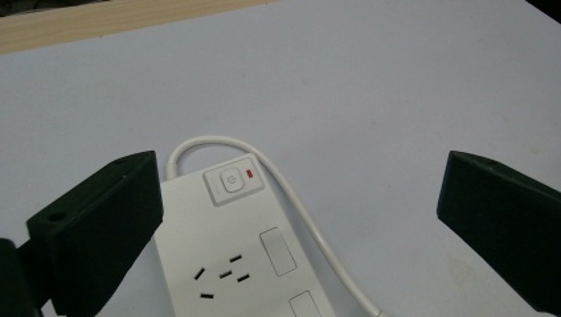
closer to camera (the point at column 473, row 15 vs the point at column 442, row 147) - the point at column 442, row 147
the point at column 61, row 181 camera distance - 22.2 centimetres
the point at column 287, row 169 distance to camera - 24.8 centimetres
